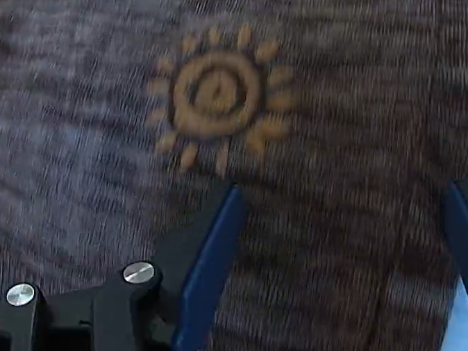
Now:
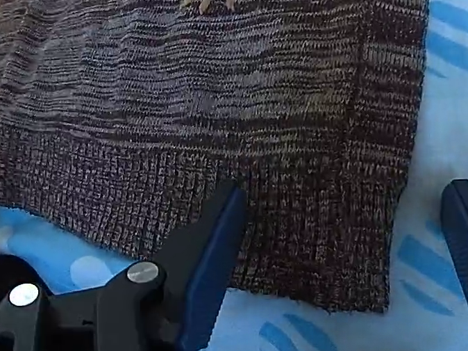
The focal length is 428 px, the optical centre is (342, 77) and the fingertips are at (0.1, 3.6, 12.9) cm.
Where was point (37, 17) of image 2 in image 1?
out of view
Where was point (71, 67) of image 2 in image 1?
[21, 172]
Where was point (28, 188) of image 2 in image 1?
out of view
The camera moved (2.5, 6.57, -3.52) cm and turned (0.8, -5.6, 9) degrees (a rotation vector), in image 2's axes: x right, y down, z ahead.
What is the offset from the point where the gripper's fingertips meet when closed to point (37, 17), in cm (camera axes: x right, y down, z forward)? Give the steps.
Match in image 1: out of view, so can't triangulate
Estimated depth ≈ 20.8 cm
Right of the camera ≈ -18.4 cm
Down from the camera ≈ -3.6 cm
From the fingertips = (right, down, depth) - fingertips = (-18.4, -3.6, 20.8) - (0.1, 3.6, 12.9) = (-18.5, -7.2, 7.9) cm
Would the fingertips close on that exact spot? no
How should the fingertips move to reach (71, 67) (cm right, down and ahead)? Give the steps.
Match in image 1: (21, 172)
Lens distortion: too large to triangulate
Estimated depth ≈ 18.3 cm
Right of the camera ≈ -13.5 cm
Down from the camera ≈ -0.5 cm
From the fingertips = (right, down, depth) - fingertips = (-13.5, -0.5, 18.3) - (0.1, 3.6, 12.9) = (-13.6, -4.1, 5.4) cm
Would the fingertips close on that exact spot? no
